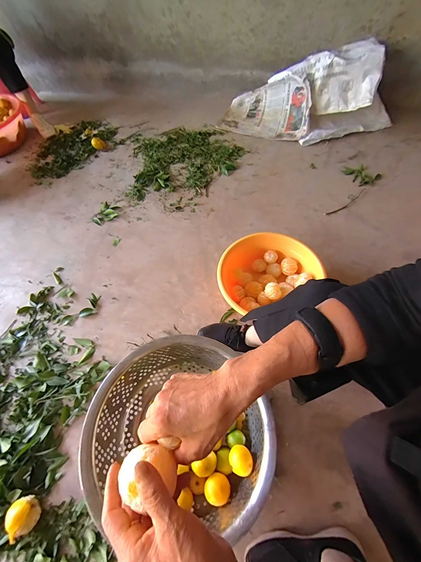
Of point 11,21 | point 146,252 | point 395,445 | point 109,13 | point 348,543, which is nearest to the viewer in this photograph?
point 395,445

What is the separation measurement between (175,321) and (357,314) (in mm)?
613

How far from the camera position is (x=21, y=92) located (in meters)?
1.366

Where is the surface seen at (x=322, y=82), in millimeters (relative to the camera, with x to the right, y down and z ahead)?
(546, -969, 1188)

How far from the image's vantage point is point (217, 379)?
25.8 cm

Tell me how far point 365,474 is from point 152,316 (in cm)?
64.7

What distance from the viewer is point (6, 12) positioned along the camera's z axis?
1407 millimetres

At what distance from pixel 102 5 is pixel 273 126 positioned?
1090 mm

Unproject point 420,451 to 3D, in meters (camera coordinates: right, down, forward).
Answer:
(0.245, 0.199, 0.283)

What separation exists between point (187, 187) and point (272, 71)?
3.008 ft

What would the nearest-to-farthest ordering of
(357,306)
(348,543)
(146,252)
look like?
(357,306)
(348,543)
(146,252)

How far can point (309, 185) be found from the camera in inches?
43.24

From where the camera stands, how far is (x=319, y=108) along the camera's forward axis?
121.7 cm

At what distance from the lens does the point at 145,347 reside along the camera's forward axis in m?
0.629

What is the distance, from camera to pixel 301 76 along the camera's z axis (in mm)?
1210

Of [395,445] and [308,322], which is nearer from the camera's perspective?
[308,322]

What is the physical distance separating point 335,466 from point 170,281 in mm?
703

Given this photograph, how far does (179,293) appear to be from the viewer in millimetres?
862

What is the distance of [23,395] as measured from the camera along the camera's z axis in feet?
2.323

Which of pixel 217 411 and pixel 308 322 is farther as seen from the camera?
pixel 308 322

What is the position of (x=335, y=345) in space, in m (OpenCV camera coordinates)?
(0.132, 0.068, 0.256)

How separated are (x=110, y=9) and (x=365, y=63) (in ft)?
4.326

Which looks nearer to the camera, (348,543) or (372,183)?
(348,543)
